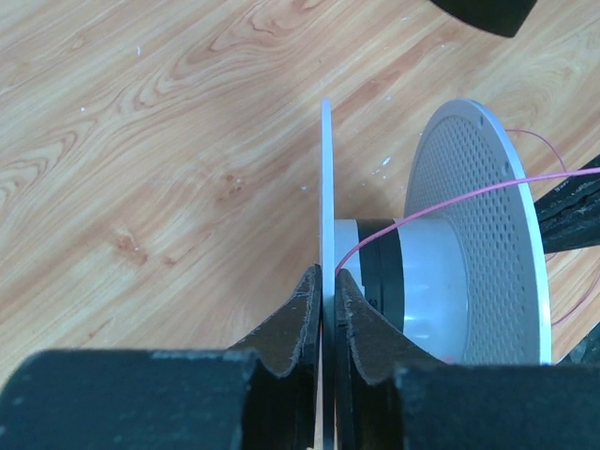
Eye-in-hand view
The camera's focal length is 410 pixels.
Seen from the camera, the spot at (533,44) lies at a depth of 13.3 in.
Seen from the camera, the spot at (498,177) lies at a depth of 5.5 in.
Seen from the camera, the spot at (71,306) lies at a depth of 12.1 in.
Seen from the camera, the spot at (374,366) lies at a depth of 2.6 in.
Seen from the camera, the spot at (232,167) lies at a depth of 12.7 in.
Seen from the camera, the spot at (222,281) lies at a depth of 12.2 in.
